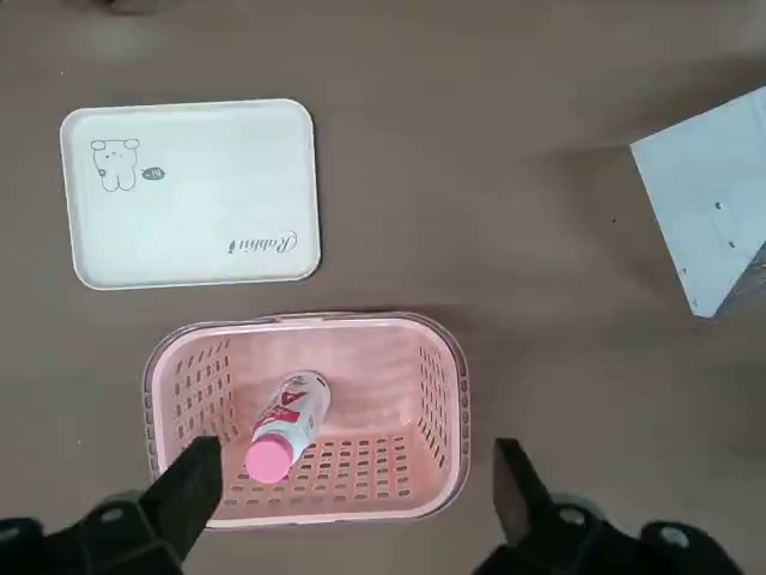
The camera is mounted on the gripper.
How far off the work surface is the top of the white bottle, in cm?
20.6
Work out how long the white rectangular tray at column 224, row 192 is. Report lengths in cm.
31.1
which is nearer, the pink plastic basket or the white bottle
white bottle
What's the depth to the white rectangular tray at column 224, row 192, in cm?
57.6
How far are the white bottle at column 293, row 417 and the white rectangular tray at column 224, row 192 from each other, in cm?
29.9
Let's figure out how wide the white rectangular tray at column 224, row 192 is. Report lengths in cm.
22.1
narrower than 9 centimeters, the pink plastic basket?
Nope
